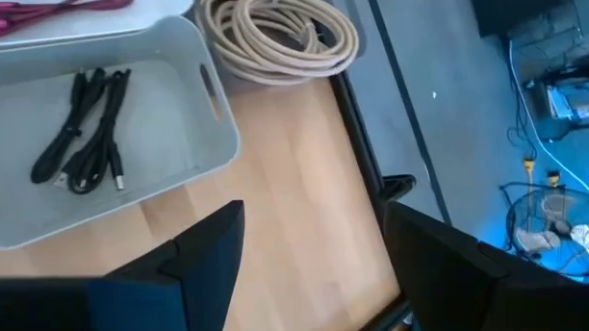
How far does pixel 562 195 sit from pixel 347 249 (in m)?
2.38

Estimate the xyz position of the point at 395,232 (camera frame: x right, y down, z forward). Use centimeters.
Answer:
(3.2, 2.1, 10.0)

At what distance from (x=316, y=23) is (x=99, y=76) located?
0.846 ft

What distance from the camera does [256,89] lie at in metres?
0.39

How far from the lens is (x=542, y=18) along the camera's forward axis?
2662mm

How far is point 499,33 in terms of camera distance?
2436 mm

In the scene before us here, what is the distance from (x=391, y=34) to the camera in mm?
1893

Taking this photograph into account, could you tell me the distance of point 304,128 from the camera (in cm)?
42.4

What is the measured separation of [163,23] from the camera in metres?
0.27

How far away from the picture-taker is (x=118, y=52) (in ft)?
0.94

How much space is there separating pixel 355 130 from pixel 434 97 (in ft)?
6.02

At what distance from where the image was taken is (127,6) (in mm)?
317

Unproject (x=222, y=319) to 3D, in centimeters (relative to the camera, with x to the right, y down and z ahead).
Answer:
(-2.0, 4.2, 8.6)

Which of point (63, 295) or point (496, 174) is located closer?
point (63, 295)

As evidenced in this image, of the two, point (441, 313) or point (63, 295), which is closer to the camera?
point (63, 295)

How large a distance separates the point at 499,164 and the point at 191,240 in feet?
9.13
